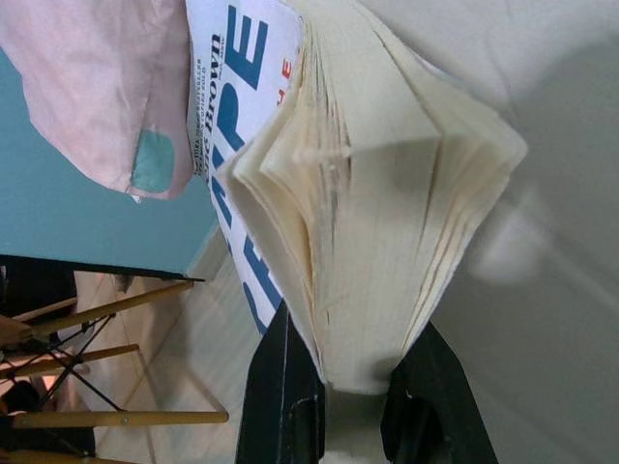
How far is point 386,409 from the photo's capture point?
0.246 feet

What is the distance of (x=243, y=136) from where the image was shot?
0.18m

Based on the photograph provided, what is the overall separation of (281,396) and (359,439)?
0.099ft

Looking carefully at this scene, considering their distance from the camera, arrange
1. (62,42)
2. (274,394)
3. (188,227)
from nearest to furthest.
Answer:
1. (274,394)
2. (62,42)
3. (188,227)

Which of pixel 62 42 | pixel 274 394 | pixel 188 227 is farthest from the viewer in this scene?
pixel 188 227

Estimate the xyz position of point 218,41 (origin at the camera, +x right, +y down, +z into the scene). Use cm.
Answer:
(-4.6, -9.3, 19.5)

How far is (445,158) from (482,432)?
0.149ft

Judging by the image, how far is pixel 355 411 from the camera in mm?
78

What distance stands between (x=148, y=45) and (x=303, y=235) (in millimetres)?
247

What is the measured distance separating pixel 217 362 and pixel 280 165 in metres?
1.08

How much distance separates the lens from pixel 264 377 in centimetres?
6.6

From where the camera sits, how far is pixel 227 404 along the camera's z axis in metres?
0.99

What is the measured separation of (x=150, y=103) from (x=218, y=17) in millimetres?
106

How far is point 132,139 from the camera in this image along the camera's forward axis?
0.913ft

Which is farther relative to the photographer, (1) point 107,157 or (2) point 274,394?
(1) point 107,157

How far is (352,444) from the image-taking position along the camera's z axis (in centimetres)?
8.4

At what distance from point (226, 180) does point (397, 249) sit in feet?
0.10

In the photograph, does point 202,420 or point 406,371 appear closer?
point 406,371

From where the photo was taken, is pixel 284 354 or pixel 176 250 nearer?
pixel 284 354

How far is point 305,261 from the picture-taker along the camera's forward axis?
6.2 centimetres

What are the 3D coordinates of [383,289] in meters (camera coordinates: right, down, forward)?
(0.012, 0.010, 0.064)

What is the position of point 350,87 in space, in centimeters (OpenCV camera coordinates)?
(0.7, -2.5, 7.0)

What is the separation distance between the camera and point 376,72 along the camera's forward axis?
2.84 inches
